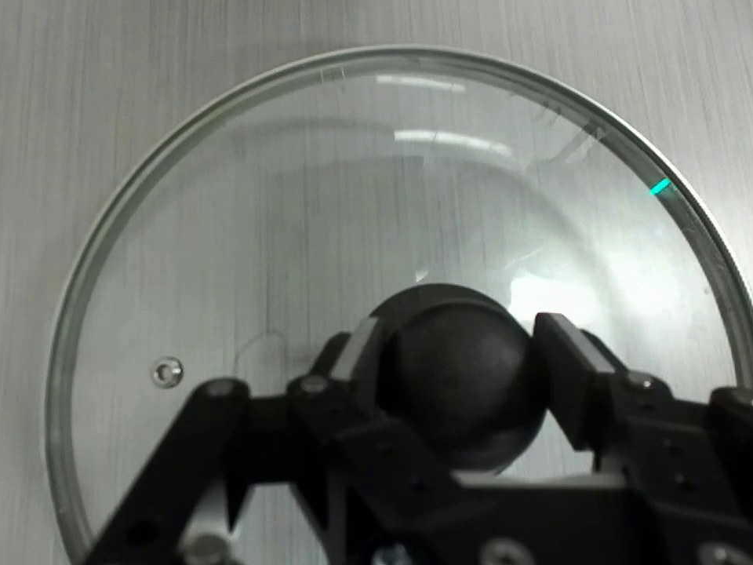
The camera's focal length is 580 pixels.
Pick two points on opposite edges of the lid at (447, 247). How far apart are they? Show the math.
True size ≈ 24.2 cm
Endpoints: (53, 342), (689, 190)
Size in the image = √((689 − 53)² + (342 − 190)²) = 654 px
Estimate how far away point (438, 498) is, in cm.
8.1
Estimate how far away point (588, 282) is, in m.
0.25
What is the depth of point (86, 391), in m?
0.21
